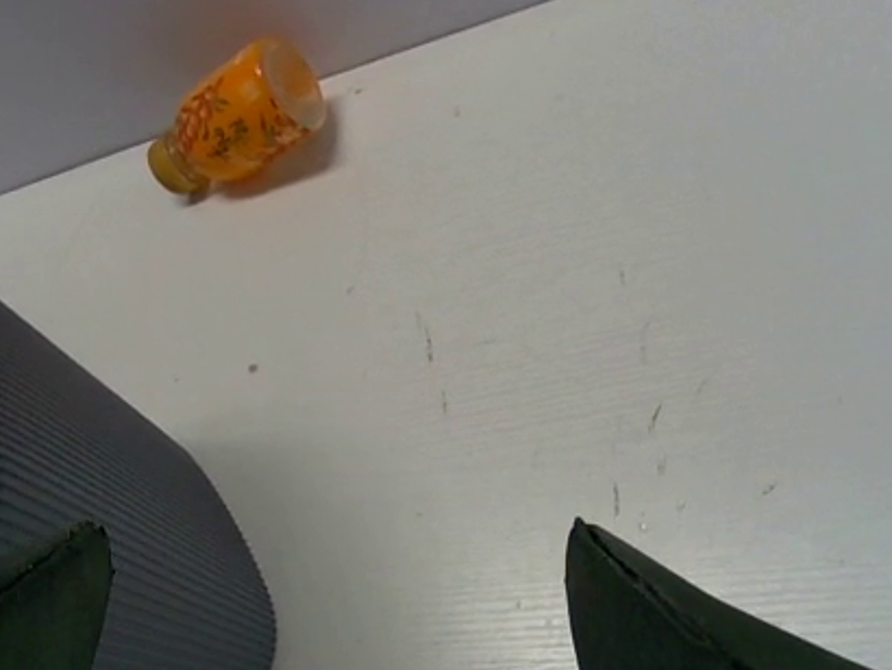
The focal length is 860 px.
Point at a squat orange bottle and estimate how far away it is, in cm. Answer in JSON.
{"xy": [257, 107], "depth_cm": 50.4}
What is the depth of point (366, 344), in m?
0.480
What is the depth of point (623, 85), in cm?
47.4
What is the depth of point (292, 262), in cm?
52.7
